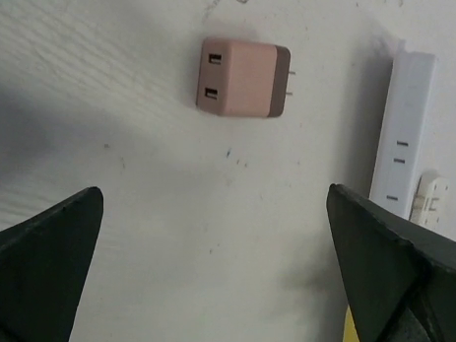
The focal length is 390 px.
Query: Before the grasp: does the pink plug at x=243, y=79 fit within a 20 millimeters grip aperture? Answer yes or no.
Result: no
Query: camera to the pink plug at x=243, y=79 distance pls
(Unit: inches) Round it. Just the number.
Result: 8
